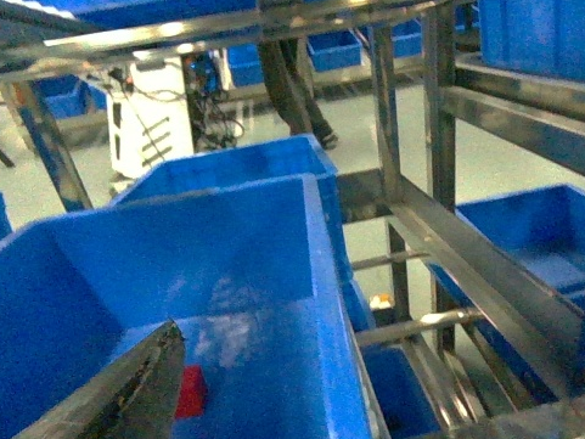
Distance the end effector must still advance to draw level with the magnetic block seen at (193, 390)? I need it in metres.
0.249
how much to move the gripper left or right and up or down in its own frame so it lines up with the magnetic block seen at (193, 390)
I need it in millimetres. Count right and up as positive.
[-156, -298]
